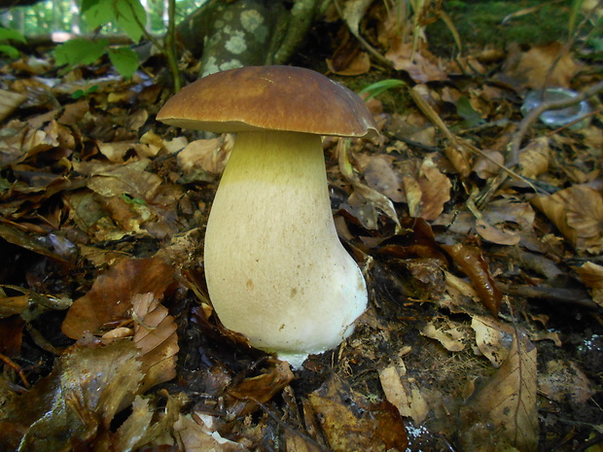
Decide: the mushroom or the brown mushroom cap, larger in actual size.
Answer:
the mushroom
